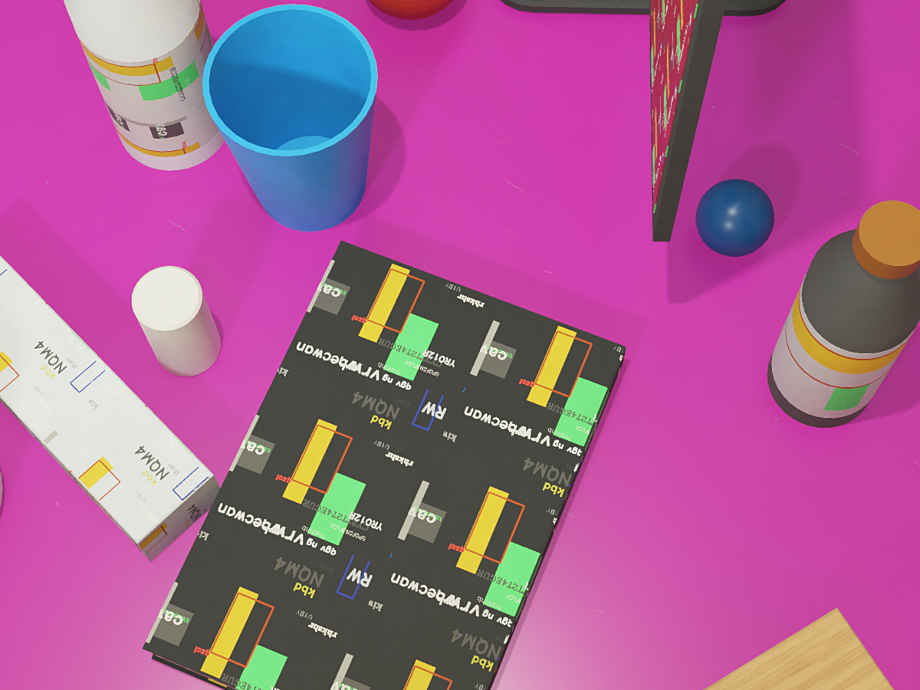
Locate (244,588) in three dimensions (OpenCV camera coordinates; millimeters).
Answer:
(-101, 114, 785)

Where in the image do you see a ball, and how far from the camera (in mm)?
(734, 218), 838 mm

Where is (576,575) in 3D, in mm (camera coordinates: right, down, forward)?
(56, 111, 809)

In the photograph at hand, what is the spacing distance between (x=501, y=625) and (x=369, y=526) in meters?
0.078

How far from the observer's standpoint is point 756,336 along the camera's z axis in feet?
2.802

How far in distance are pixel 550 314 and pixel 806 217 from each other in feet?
0.477

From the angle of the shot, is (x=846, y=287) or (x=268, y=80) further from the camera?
(x=268, y=80)

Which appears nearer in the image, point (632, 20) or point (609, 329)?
point (609, 329)

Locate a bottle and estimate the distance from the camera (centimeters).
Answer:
(849, 318), 72.3 centimeters

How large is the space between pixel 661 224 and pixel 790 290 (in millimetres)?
137

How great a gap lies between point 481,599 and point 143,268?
25.3cm

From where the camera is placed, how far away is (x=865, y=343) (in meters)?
0.732

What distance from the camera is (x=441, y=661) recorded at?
77.1 cm

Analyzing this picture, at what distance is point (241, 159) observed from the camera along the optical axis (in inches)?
31.67

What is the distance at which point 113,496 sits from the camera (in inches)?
31.09

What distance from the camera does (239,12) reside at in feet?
3.055

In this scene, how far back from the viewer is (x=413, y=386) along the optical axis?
2.696 feet

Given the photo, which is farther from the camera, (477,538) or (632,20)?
(632,20)

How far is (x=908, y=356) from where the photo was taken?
0.849 metres
